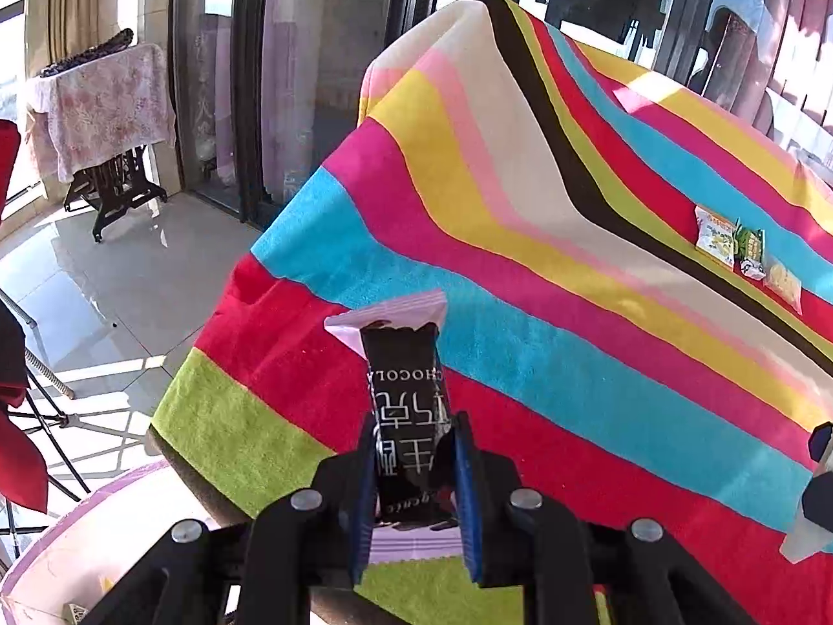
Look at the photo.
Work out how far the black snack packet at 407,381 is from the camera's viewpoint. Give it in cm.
The camera is 11.2 cm from the black snack packet at 407,381.
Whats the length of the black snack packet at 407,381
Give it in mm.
About 59 mm, I think.
